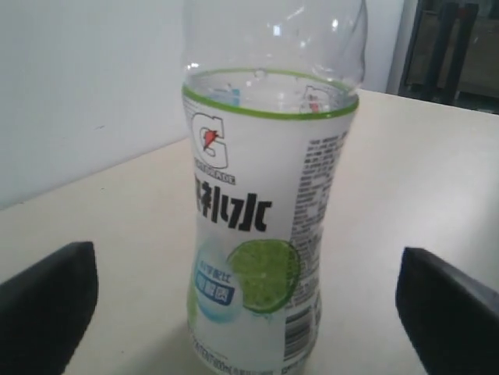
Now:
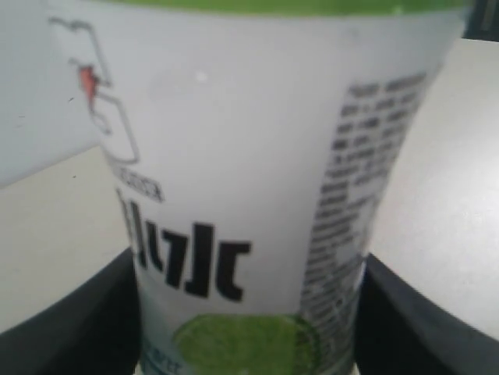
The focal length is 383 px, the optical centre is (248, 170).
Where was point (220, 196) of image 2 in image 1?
[261, 178]
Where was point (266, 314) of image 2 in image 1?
[273, 239]
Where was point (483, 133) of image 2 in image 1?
[418, 175]
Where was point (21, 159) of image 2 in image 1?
[54, 169]
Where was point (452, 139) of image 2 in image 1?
[395, 178]
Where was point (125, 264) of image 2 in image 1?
on the gripper
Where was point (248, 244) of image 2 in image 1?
[270, 203]
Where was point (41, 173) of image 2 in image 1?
[66, 182]
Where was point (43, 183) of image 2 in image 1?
[68, 190]
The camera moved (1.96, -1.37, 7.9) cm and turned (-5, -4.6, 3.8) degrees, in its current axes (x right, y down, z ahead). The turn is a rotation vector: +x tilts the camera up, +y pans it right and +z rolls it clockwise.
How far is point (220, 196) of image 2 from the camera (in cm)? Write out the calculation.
Same point in image 1: (261, 178)
Lens distortion: small
With the camera's turn undone = (261, 178) rotated by (5, 4.6, -3.8) degrees = (291, 143)
Disparity in x = 291 - 220 = 71 px
Pixels from centre = 291 - 248 = 43 px
Depth = (focal length * move right - pixels from centre * move ahead) / disparity = (383 * 1.96 - 43 * 7.9) / 71 = (750.68 - 339.7) / 71 = 410.98 / 71 = 5.8 cm
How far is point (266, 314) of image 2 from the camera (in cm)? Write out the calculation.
Same point in image 1: (273, 239)
Lens distortion: small
With the camera's turn undone = (273, 239) rotated by (5, 4.6, -3.8) degrees = (307, 203)
Disparity in y = 203 - 314 = -111 px
Pixels from centre = 203 - 170 = 33 px
Depth = (focal length * move down - pixels from centre * move ahead) / disparity = (383 * (-1.37) - 33 * 7.9) / (-111) = (-524.71 - 260.7) / (-111) = -785.41 / (-111) = 7.1 cm
